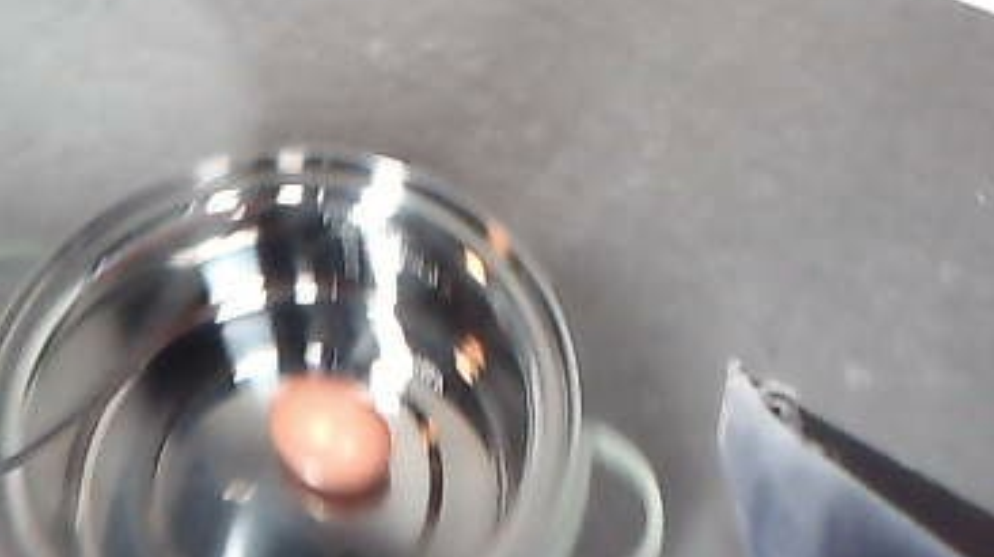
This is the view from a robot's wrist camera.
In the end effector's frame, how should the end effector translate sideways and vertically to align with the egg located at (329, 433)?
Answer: left by 1.5 cm, down by 22.3 cm
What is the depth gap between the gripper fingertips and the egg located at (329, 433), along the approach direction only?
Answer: 33.4 cm
